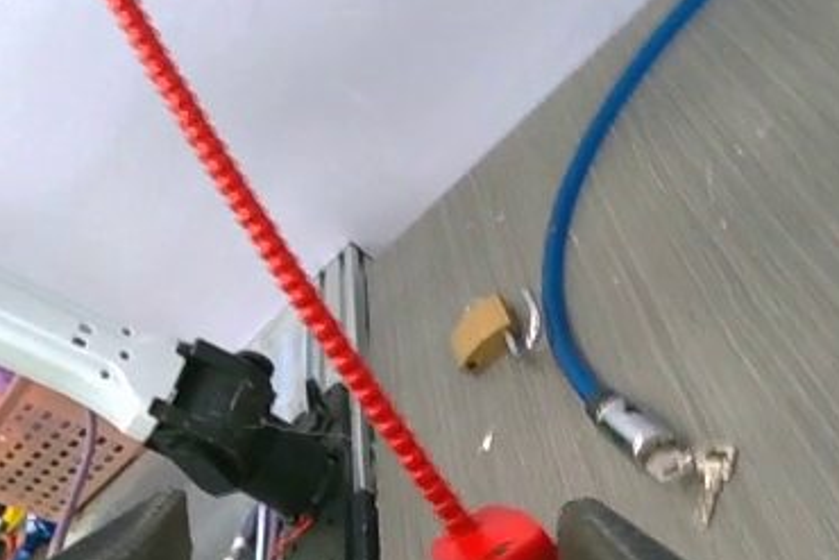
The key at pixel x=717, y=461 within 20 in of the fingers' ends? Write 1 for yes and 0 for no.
1
